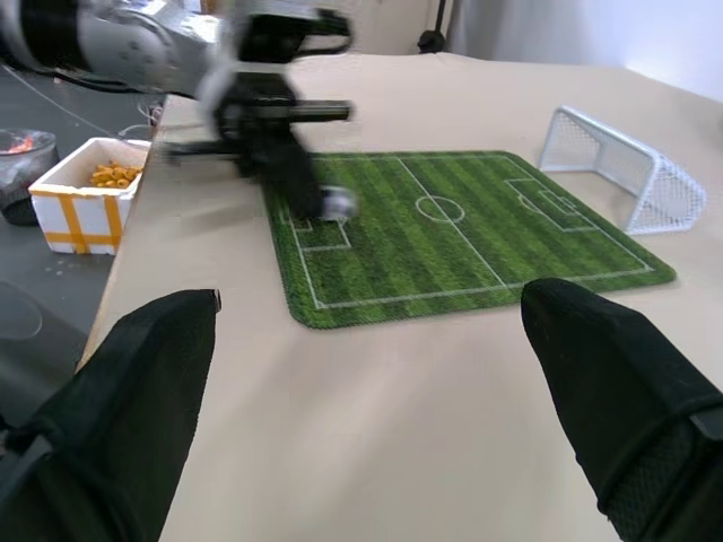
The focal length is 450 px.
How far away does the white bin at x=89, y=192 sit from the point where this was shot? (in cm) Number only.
124.4

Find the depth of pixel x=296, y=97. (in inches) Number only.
11.1

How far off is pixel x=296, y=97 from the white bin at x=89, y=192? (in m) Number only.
1.202

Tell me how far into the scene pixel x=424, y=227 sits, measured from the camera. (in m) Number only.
0.291

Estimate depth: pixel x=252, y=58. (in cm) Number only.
26.2

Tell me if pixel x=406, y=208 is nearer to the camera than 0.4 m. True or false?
True.

